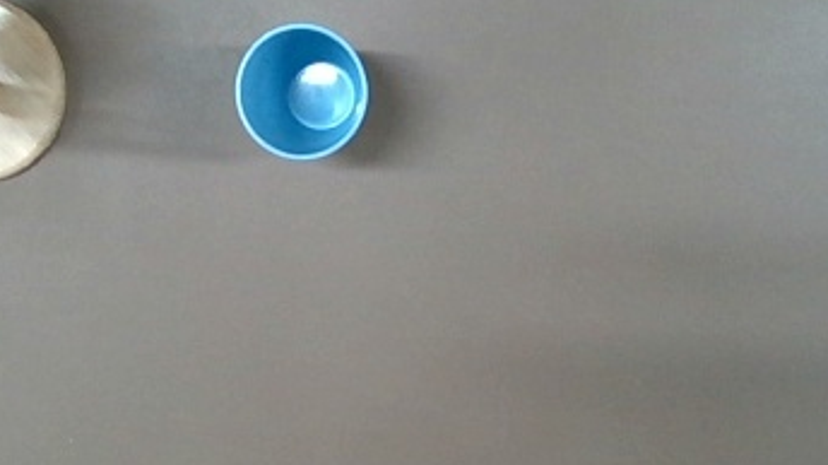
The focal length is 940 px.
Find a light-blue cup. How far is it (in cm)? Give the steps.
Location: (302, 83)
Edge pixels: (302, 25), (302, 160)
Apparent size = 160 − 25 = 135 px
Physical size ≈ 8.3 cm
Depth = focal length × physical size / apparent size = 940 × 8.3 / 135 = 57.8 cm
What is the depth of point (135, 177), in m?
0.666
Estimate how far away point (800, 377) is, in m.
0.655
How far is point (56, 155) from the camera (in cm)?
66.8
